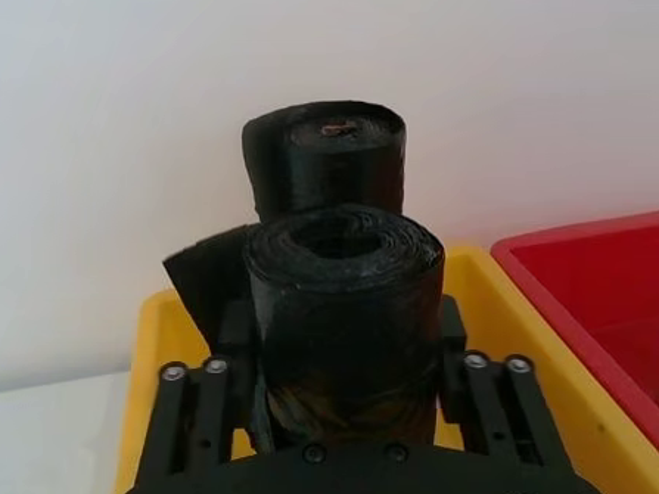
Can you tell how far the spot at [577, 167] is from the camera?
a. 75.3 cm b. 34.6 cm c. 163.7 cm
b
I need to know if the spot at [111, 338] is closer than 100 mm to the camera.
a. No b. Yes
a
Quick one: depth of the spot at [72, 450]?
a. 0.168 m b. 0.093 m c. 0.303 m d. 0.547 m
c
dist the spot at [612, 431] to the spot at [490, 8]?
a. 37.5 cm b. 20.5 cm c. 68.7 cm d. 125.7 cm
b
